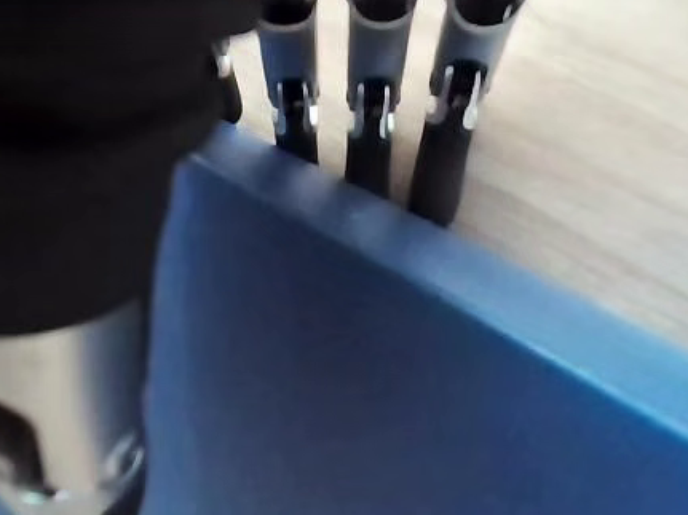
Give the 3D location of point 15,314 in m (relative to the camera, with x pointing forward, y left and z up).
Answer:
(0.062, 0.044, -0.008)

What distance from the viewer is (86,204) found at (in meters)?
0.058

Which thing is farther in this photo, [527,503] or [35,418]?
[527,503]

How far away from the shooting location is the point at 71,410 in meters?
0.075

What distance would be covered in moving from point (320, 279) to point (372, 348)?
2.0 cm

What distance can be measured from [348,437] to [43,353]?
0.236 ft

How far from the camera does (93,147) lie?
5.5 centimetres

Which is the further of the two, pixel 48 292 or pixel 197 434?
pixel 197 434

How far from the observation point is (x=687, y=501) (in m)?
0.093

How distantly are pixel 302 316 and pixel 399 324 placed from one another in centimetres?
2.4

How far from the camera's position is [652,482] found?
0.094 m

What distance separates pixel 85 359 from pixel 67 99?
39 mm

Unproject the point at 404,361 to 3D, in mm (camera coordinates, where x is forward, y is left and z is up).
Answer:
(110, -13, -22)

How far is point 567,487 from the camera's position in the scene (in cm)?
9.9

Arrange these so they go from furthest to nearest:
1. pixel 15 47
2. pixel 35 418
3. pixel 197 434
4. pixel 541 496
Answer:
pixel 197 434 > pixel 541 496 > pixel 35 418 > pixel 15 47

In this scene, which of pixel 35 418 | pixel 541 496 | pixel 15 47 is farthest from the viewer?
pixel 541 496

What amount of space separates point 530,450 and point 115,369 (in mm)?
77

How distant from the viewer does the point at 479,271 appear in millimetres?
129

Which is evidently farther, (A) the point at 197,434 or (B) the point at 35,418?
(A) the point at 197,434

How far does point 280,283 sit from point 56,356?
0.214 ft

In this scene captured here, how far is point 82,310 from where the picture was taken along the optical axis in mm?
66

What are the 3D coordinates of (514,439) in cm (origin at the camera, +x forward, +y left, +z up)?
(10.2, -3.2, -3.5)

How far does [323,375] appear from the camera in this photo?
0.119 metres
